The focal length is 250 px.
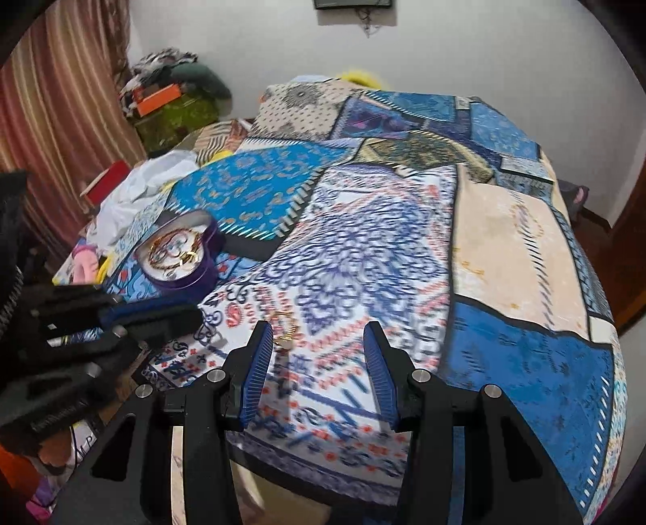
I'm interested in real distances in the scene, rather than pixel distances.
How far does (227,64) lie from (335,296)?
1.79 meters

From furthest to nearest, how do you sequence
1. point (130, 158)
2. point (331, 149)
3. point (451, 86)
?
point (130, 158), point (451, 86), point (331, 149)

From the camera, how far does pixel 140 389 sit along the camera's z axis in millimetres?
62

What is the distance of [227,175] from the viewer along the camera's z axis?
0.33m

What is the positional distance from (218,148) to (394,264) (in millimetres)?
981

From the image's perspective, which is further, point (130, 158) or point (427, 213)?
point (130, 158)

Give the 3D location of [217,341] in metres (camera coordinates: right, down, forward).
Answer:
(-0.063, 0.048, 0.149)

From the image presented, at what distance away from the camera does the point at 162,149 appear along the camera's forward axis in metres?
1.33

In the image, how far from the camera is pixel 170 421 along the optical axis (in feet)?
0.20

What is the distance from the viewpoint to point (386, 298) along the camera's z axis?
0.15 metres

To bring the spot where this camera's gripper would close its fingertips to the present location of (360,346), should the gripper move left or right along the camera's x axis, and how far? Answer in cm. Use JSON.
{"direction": "right", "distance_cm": 2.5}

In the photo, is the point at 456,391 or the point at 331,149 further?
the point at 331,149

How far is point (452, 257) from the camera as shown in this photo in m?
0.17

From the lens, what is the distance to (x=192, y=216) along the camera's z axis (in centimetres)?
25.3

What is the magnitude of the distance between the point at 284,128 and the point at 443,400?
1.980ft

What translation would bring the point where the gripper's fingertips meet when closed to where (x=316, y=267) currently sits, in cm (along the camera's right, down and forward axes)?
(0.0, -3.6, 3.7)

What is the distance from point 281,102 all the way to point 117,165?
3.074ft

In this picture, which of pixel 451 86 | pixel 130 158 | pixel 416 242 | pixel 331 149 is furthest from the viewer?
pixel 130 158

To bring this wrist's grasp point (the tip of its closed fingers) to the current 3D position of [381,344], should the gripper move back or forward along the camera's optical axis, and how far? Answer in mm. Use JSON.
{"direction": "back", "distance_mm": 32}

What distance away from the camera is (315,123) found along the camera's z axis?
50.7cm

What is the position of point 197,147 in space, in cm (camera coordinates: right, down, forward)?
(-51.6, -53.0, 92.3)

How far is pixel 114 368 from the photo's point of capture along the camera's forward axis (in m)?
0.07

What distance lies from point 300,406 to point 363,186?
23.3cm

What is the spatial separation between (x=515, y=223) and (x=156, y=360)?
0.35 metres

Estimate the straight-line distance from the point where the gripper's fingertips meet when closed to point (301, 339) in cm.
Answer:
1.7

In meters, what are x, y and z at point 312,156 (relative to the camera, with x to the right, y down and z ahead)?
(-0.003, -0.179, 0.378)

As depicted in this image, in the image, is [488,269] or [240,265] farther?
[240,265]
